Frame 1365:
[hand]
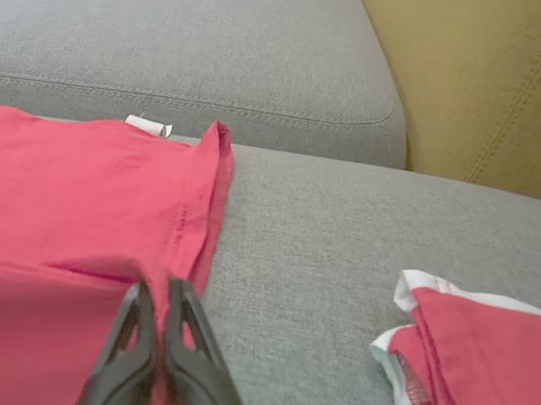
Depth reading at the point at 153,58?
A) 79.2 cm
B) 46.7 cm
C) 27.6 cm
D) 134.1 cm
B) 46.7 cm
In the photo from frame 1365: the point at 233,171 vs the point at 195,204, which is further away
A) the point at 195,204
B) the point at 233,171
B) the point at 233,171
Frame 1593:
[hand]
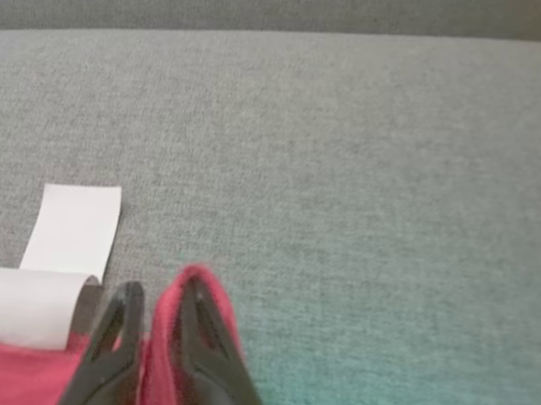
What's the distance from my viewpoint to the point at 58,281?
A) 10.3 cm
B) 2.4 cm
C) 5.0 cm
A) 10.3 cm
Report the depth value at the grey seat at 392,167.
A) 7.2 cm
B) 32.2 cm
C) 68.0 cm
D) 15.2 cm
D) 15.2 cm
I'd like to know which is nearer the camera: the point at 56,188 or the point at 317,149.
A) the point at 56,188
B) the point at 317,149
A) the point at 56,188
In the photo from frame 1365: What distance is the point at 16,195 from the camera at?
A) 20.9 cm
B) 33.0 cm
A) 20.9 cm
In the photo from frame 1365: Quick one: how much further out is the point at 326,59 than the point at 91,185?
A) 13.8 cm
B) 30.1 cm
B) 30.1 cm
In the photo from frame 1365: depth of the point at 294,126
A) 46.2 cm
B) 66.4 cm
A) 46.2 cm
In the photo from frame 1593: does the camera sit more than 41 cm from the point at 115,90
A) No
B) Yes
A) No
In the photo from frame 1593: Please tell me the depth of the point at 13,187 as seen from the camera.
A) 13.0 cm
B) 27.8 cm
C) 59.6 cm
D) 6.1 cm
A) 13.0 cm
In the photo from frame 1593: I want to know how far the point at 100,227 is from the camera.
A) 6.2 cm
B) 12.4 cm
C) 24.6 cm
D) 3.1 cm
B) 12.4 cm
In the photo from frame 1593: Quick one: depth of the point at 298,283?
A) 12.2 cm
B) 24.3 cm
A) 12.2 cm
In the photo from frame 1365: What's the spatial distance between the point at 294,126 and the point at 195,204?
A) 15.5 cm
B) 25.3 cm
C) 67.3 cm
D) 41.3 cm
B) 25.3 cm
